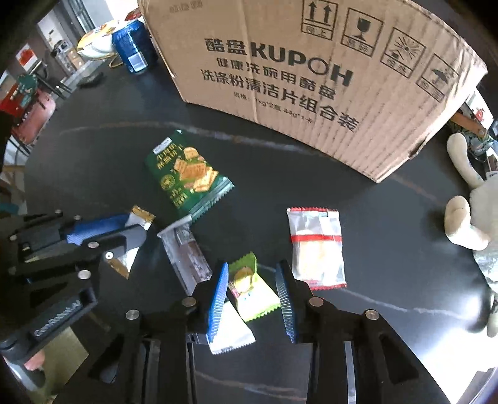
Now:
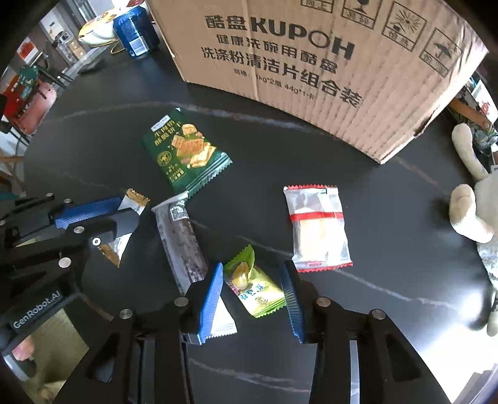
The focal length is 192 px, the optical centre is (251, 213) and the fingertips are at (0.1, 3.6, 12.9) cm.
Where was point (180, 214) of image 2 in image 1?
[186, 237]
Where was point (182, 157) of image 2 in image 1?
[185, 181]
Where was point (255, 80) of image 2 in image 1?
[254, 104]
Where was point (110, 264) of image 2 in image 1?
[119, 276]
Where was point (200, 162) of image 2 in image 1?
[203, 187]
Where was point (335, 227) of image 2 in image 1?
[334, 249]
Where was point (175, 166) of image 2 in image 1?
[178, 190]
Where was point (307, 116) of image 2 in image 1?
[305, 138]
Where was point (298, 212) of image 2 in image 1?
[299, 234]
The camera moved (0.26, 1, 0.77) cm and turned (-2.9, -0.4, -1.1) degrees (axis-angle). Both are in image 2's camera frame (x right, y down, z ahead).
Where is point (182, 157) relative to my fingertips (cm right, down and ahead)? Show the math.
Match in image 1: (185, 181)
Lens distortion: too large to triangulate
Estimated depth: about 14.5 cm
Right of the camera: about -5.6 cm
Down from the camera: about -4.6 cm
From the fingertips = (right, down, depth) - fingertips = (-5.6, -4.6, 14.5) - (0.1, 3.6, 12.9) = (-5.7, -8.2, 1.6) cm
Would closing now pinch that exact spot? no
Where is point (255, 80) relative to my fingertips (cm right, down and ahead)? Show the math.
Match in image 1: (254, 104)
Lens distortion: too large to triangulate
Estimated depth: about 13.3 cm
Right of the camera: about 0.3 cm
Down from the camera: about -11.2 cm
From the fingertips = (right, down, depth) - fingertips = (0.3, -11.2, 13.3) - (0.1, 3.6, 12.9) = (0.2, -14.8, 0.4) cm
Would closing now pinch that exact spot? no
